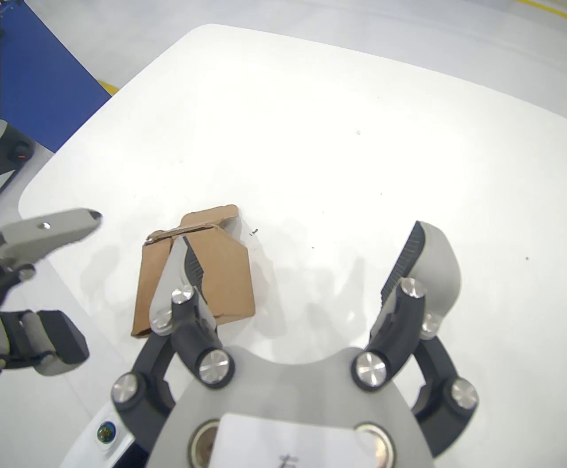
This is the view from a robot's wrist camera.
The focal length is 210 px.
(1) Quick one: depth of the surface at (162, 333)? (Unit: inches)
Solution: 3.0in
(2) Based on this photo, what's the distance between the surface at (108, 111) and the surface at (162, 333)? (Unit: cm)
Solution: 56.1cm
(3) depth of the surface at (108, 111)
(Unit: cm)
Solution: 42.3cm
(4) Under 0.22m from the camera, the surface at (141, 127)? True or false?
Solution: false
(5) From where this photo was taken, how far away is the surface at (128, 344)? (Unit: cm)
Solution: 23.7cm
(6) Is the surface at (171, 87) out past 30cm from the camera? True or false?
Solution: true
